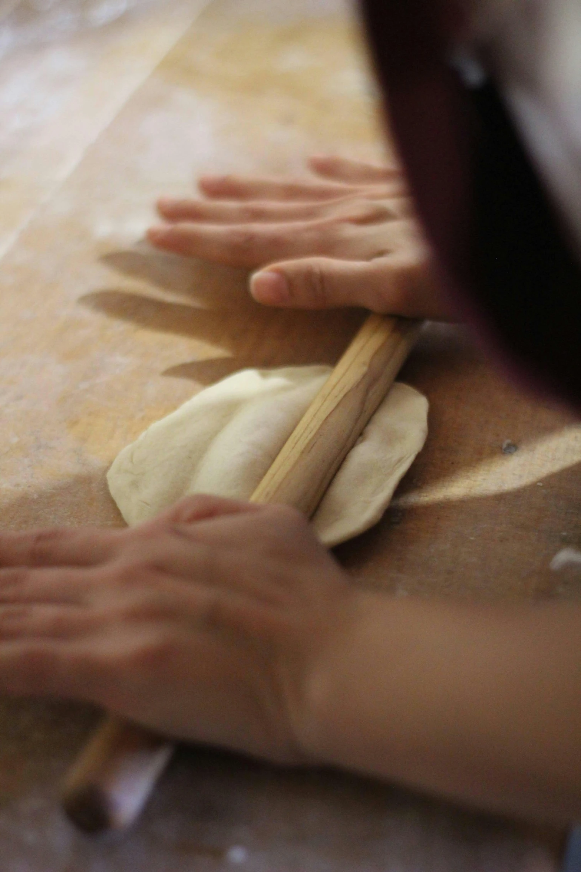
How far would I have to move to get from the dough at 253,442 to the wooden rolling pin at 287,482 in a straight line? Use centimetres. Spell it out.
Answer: Four centimetres
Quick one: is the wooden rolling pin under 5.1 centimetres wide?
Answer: Yes
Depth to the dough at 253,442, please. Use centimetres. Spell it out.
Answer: Fifty-three centimetres
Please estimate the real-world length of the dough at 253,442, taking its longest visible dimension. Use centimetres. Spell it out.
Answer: Fourteen centimetres
